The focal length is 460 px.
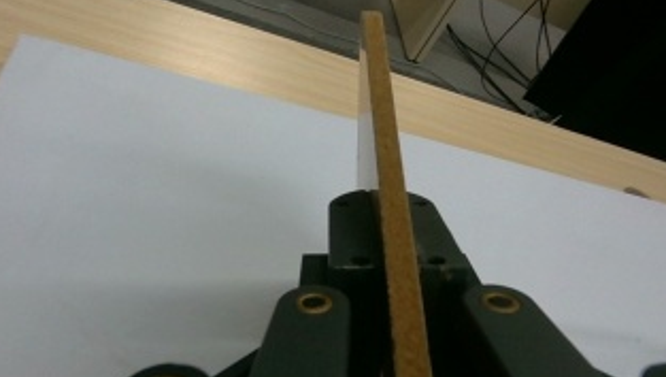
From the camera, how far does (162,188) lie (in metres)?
0.21

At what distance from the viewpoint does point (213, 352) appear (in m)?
0.17

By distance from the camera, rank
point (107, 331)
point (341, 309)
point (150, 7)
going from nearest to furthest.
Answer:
point (341, 309) → point (107, 331) → point (150, 7)

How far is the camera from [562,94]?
1.54 meters

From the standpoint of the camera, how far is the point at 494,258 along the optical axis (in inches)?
10.51

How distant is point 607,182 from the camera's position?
42.1 cm

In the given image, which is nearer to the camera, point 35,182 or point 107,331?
point 107,331

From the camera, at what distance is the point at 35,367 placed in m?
0.15

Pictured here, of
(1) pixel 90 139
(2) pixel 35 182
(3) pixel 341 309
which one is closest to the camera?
(3) pixel 341 309

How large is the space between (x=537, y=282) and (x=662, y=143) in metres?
1.35

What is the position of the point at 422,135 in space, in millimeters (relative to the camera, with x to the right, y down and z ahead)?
(67, -40, 347)

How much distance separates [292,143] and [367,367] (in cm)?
19.0

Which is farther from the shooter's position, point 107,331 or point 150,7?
point 150,7

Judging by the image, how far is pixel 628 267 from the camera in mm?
318

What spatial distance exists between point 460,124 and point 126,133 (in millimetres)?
259

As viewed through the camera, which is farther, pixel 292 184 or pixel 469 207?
pixel 469 207

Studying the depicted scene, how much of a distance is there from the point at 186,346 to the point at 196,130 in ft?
0.36

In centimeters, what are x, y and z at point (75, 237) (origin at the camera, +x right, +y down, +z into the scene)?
(-10.0, 1.9, 17.9)

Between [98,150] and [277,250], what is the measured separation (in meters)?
0.09

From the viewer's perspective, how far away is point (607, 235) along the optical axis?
1.087 feet

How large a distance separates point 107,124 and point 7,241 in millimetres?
71

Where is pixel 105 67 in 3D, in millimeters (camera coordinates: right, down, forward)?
(-117, -62, 239)

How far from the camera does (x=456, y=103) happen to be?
1.302 ft
